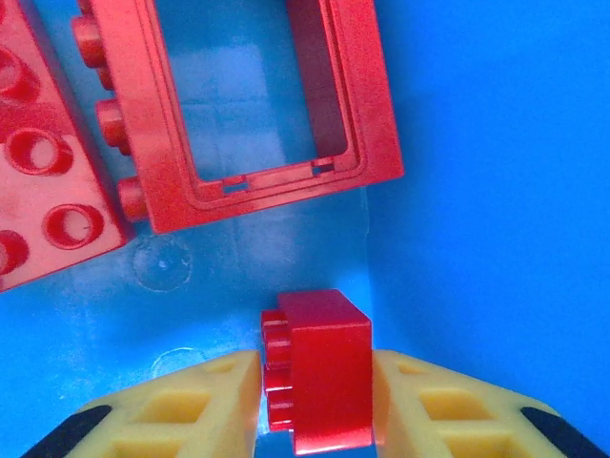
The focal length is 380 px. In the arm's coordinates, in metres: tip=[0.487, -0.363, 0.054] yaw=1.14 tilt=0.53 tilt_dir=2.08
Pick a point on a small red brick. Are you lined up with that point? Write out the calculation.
Small red brick: at (324, 353)
Going straight down, the gripper lands at: (314, 370)
Gap right in the picture ≈ -0.001 m
Gap up in the picture ≈ 0.007 m
Picture right, in the arm's axes = (cos(yaw), sin(yaw)) = (cos(1.14), sin(1.14)) = (0.418, 0.909)
Picture up, in the arm's axes = (-sin(yaw), cos(yaw)) = (-0.909, 0.418)
Move = gap right × picture right + gap up × picture up = -0.001 × (0.418, 0.909) + 0.007 × (-0.909, 0.418) = (-0.007, 0.002) m
Goal = tip + move = (0.487, -0.363) + (-0.007, 0.002) = (0.480, -0.361) m
Distance to move = √((-0.007)² + 0.002²) = 0.007 m
Lined up (within 0.02 m)? 0.007 < 0.02, so yes
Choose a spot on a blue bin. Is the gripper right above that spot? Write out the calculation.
Blue bin: at (477, 191)
Going straight down, the gripper lands at: (314, 370)
Gap right in the picture ≈ 0.027 m
Gap up in the picture ≈ 0.043 m
Picture right, in the arm's axes = (cos(yaw), sin(yaw)) = (cos(1.14), sin(1.14)) = (0.418, 0.909)
Picture up, in the arm's axes = (-sin(yaw), cos(yaw)) = (-0.909, 0.418)
Move = gap right × picture right + gap up × picture up = 0.027 × (0.418, 0.909) + 0.043 × (-0.909, 0.418) = (-0.028, 0.043) m
Goal = tip + move = (0.487, -0.363) + (-0.028, 0.043) = (0.459, -0.320) m
Distance to move = √((-0.028)² + 0.043²) = 0.051 m
Lined up (within 0.02 m)? 0.051 ≥ 0.02, so no
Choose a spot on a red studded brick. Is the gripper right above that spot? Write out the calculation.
Red studded brick: at (38, 181)
Going straight down, the gripper lands at: (314, 370)
Gap right in the picture ≈ -0.059 m
Gap up in the picture ≈ 0.045 m
Picture right, in the arm's axes = (cos(yaw), sin(yaw)) = (cos(1.14), sin(1.14)) = (0.418, 0.909)
Picture up, in the arm's axes = (-sin(yaw), cos(yaw)) = (-0.909, 0.418)
Move = gap right × picture right + gap up × picture up = -0.059 × (0.418, 0.909) + 0.045 × (-0.909, 0.418) = (-0.066, -0.035) m
Goal = tip + move = (0.487, -0.363) + (-0.066, -0.035) = (0.421, -0.398) m
Distance to move = √((-0.066)² + (-0.035)²) = 0.075 m
Lined up (within 0.02 m)? 0.075 ≥ 0.02, so no
